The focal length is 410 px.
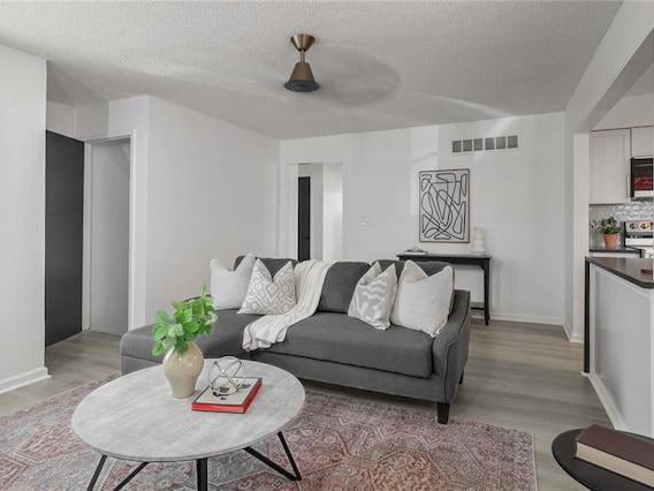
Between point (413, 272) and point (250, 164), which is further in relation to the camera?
point (250, 164)

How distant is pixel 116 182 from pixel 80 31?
213 cm

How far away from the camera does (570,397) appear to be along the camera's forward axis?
2.87 meters

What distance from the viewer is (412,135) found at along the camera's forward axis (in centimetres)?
564

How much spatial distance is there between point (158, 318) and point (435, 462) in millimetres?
1493

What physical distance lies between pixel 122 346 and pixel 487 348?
321 centimetres

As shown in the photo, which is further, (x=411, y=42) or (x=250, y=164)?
(x=250, y=164)

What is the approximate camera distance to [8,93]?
2.93 m

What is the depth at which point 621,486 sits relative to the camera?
3.03 feet

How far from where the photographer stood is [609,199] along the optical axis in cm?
487

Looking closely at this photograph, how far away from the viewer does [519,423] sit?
97.0 inches

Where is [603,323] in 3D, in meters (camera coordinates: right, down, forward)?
(1.86, 0.52, 2.82)

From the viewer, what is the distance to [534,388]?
300 centimetres

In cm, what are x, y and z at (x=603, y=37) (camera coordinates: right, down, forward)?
(195, -147, 295)

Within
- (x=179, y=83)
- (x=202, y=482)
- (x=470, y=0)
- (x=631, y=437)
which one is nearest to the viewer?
(x=631, y=437)

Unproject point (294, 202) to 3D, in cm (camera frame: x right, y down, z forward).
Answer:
(-53, -69, 652)

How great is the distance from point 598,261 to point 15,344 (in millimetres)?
4274

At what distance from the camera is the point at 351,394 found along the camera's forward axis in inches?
112

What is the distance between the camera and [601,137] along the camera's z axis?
192 inches

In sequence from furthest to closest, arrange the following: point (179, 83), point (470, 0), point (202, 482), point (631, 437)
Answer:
point (179, 83) → point (470, 0) → point (202, 482) → point (631, 437)

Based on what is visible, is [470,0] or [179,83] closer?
[470,0]

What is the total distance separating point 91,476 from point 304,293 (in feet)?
6.02

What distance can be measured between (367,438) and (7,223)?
2.94 m
